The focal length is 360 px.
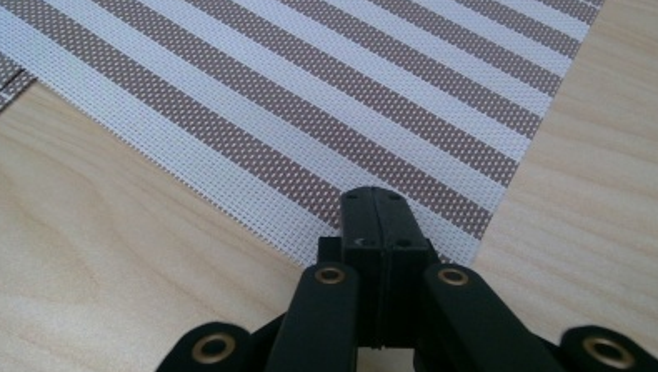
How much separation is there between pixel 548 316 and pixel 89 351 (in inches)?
5.32

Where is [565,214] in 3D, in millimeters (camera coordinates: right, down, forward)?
(81, 10, 122)

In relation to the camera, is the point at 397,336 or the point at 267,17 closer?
the point at 397,336

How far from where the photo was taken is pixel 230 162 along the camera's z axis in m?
0.125

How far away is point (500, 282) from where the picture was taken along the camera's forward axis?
0.112 meters

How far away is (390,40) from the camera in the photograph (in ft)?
0.487

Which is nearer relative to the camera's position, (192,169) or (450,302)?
(450,302)

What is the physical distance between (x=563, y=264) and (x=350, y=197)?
77 millimetres

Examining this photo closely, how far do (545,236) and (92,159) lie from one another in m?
0.155

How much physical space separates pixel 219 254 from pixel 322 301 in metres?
0.062

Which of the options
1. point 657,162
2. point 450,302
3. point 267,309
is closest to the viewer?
point 450,302

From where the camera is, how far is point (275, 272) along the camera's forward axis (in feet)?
0.365

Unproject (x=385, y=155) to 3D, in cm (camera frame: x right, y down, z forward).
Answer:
(2.0, -1.1, 12.8)

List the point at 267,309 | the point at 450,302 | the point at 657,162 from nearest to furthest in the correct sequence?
the point at 450,302 < the point at 267,309 < the point at 657,162

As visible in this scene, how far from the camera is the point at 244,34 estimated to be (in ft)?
0.484

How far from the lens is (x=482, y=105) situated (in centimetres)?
13.7

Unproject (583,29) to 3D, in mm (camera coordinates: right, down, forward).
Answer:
(110, -68, 155)

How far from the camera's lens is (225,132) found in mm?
129

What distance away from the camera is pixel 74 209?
0.382 ft

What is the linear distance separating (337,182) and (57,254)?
0.295ft

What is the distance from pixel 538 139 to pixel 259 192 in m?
0.103

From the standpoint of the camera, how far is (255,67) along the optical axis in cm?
14.1

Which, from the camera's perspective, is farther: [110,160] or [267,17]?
[267,17]
